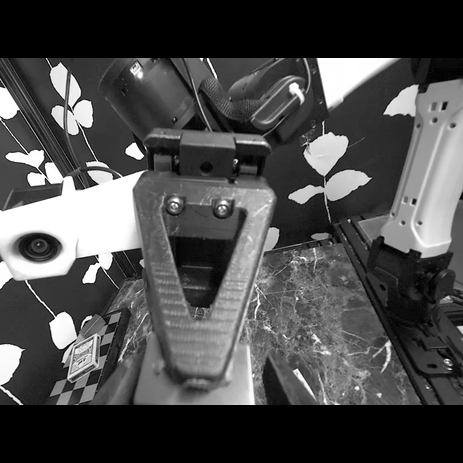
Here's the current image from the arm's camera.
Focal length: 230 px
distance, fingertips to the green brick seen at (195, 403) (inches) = 1.4
